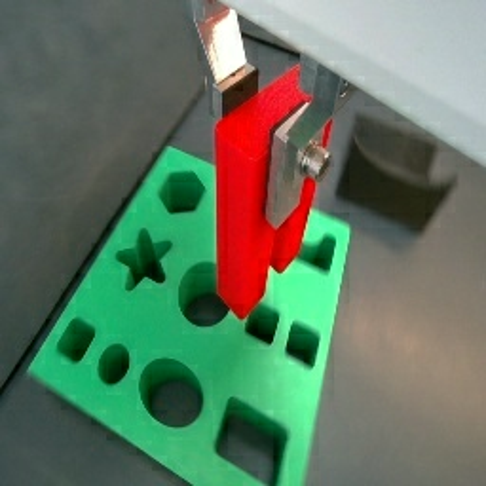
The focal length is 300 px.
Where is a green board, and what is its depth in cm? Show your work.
Location: (139, 327)
Opposite edges: (101, 252), (322, 386)
Size in the image = sqrt((322 - 101)^2 + (386 - 252)^2) = 258 px
Actual size ≈ 22.9 cm
Depth = focal length * actual size / size in the image = 300 * 22.9 / 258 = 26.6 cm
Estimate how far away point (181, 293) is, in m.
0.295
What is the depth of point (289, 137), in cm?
11.0
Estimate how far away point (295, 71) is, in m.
0.148
